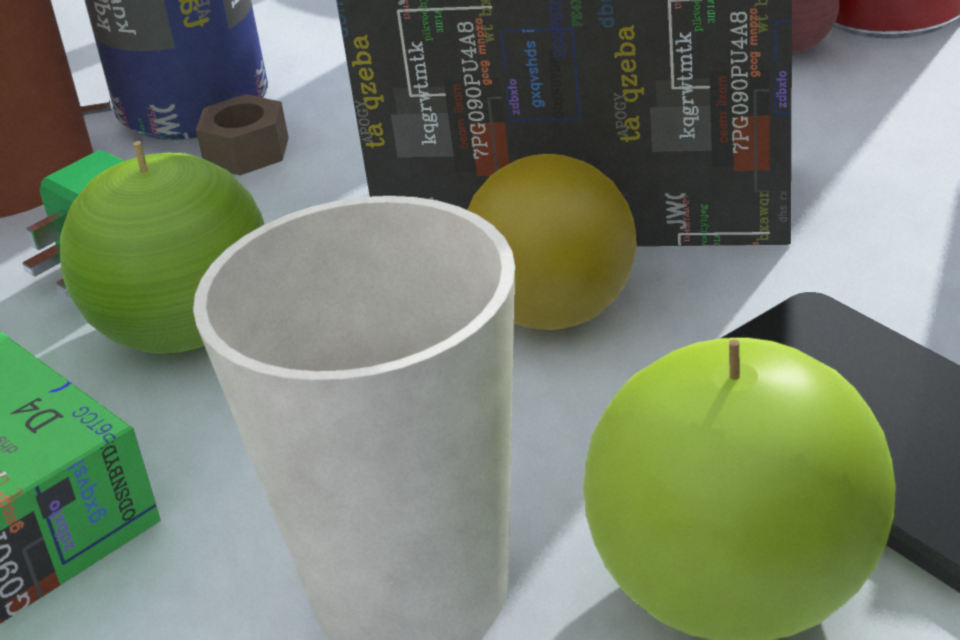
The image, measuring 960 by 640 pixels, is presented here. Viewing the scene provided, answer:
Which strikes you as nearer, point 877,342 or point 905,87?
point 877,342

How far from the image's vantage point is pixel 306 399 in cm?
35.5

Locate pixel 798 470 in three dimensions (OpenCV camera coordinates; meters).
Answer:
(0.073, 0.035, 0.370)

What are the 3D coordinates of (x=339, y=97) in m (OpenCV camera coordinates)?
(-0.060, -0.094, 0.684)

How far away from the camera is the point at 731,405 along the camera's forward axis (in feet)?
1.24

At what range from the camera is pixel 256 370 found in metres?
0.35

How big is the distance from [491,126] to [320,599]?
196 mm

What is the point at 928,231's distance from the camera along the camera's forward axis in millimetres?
555

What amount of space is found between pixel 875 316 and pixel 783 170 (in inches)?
2.33

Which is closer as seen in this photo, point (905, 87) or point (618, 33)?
point (618, 33)

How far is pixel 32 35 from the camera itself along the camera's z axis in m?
0.61

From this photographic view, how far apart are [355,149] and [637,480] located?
299 millimetres

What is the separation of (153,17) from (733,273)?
25.1 cm

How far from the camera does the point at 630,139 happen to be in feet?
1.77

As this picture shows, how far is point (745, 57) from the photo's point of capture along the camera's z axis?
1.697 feet

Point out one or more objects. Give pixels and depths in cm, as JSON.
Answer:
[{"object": "cup", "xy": [382, 438], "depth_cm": 36.3}, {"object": "nut", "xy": [243, 133], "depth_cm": 63.0}]

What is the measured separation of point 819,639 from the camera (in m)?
0.41
